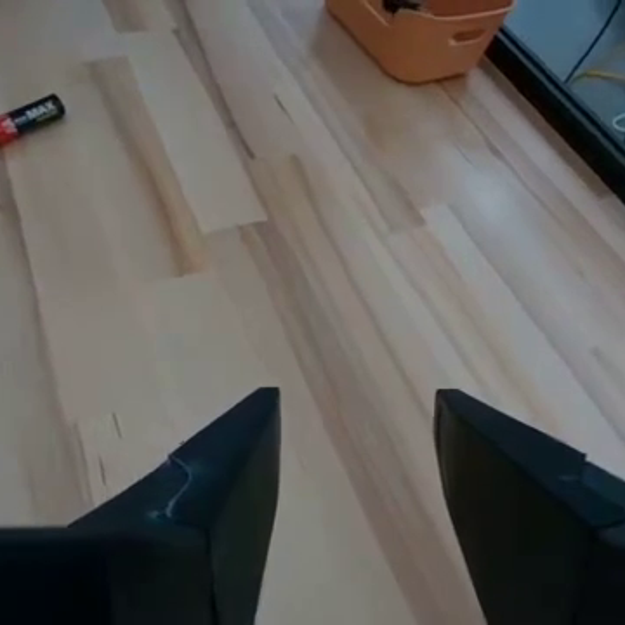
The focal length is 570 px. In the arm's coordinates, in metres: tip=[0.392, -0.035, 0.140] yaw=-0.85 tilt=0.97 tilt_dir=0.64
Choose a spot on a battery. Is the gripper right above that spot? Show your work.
Battery: pixel (42, 111)
Spot straight below the gripper: (281, 568)
Error right in the picture: about -0.154 m
Error up in the picture: about 0.250 m
Picture right, in the arm's axes = (cos(yaw), sin(yaw)) = (cos(-0.85), sin(-0.85)) = (0.660, -0.751)
Picture up, in the arm's axes = (-sin(yaw), cos(yaw)) = (0.751, 0.660)
Move = error right * picture right + error up * picture up = -0.154 * (0.660, -0.751) + 0.250 * (0.751, 0.660) = (0.086, 0.281) m
Target = tip + move = (0.392, -0.035) + (0.086, 0.281) = (0.478, 0.246) m
Length of the move = sqrt(0.086^2 + 0.281^2) = 0.294 m
Lined up (within 0.02 m)? 0.294 >= 0.02, so no
